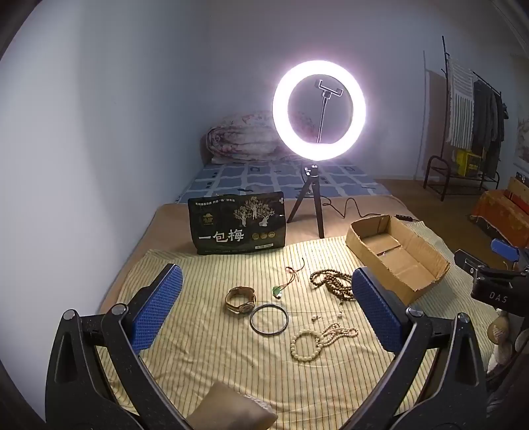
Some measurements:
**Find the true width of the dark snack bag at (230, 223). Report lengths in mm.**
Around 146 millimeters, I'd say.

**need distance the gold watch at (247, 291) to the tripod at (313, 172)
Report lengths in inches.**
That's roughly 13.6 inches.

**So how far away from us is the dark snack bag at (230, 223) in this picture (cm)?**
About 48.9 centimeters from the camera.

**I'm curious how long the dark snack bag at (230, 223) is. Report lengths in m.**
Around 0.232 meters, longest side.

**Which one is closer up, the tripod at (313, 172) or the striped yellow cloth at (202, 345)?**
The striped yellow cloth.

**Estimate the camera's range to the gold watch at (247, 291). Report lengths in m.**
The depth is 0.388 meters.

